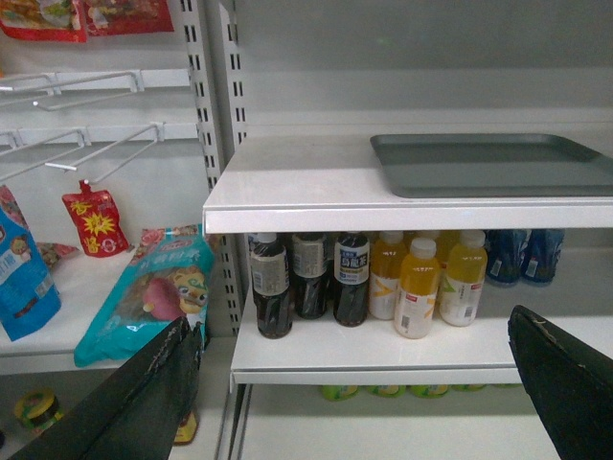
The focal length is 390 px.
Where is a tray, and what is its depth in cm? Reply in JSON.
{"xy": [424, 165], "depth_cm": 60.0}
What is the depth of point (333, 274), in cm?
71.5
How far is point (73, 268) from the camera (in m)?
0.81
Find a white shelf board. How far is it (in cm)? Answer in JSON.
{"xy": [322, 352], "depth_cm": 67.2}
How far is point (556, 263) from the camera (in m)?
0.80
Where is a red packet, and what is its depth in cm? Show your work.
Pixel: (92, 210)
Edge pixels: (80, 181), (111, 255)
Span in pixels = √((111 − 80)² + (255 − 181)²) = 80 px
Physical span ≈ 16.9 cm
Depth = focal length × physical span / span in pixels = 390 × 16.9 / 80 = 82.4 cm
